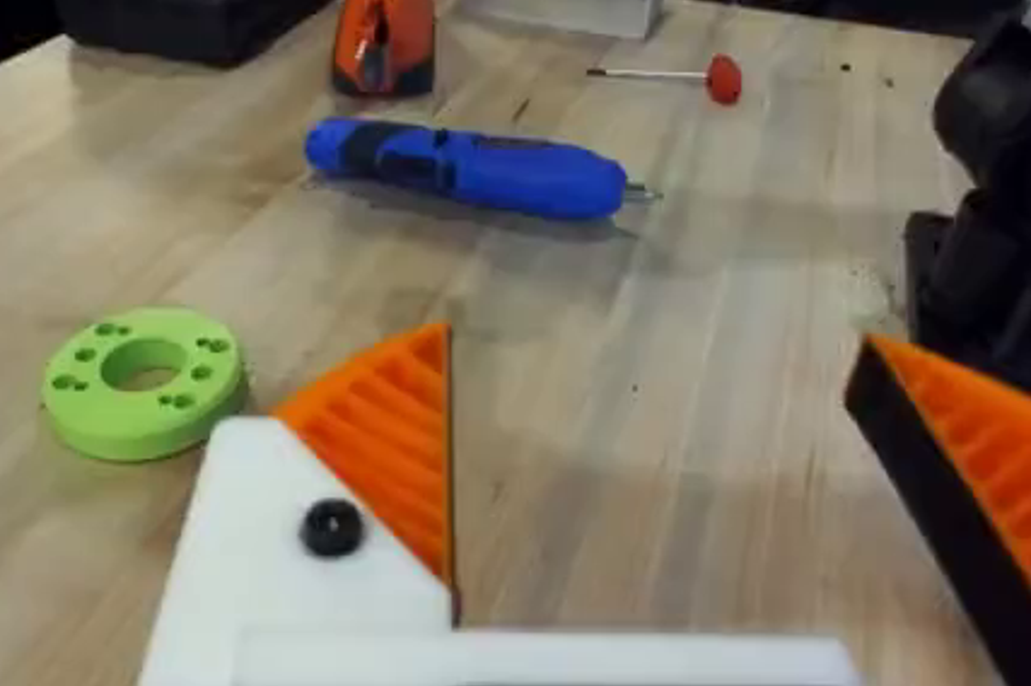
Estimate the physical length of the blue screwdriver from the picture. [centimetres] Return JSON.

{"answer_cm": 23.0}

How wide does the blue screwdriver measure (centimetres)? Return JSON.

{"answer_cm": 4.1}

